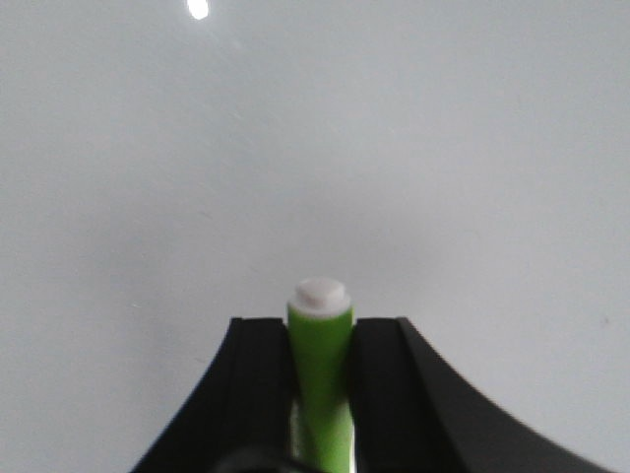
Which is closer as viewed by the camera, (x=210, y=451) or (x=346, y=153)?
(x=210, y=451)

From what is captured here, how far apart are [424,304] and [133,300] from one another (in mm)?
117

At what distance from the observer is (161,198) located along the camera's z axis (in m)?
0.198

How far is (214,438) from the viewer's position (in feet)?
0.254

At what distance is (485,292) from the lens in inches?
7.74

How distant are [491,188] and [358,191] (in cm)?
5.4

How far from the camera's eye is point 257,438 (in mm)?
78

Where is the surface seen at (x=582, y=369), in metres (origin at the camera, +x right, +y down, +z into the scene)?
(0.108, 0.057, 0.195)

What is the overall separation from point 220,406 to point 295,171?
0.414ft

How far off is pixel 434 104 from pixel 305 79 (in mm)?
54

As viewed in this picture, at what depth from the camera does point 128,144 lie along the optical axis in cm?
19.8

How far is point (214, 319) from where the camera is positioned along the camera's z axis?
19.6 centimetres

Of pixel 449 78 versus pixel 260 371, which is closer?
pixel 260 371

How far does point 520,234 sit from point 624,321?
5.4 cm

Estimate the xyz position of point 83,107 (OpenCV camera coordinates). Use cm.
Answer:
(-9.3, -4.8, 19.8)

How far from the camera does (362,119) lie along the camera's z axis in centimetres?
19.9

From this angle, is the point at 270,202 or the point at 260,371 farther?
the point at 270,202

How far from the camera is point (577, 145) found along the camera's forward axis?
199 millimetres

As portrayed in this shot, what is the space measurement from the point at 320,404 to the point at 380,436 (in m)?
0.032

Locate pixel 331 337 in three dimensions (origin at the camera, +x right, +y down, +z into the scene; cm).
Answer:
(0.4, 2.4, 10.5)

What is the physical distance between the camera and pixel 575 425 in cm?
19.4
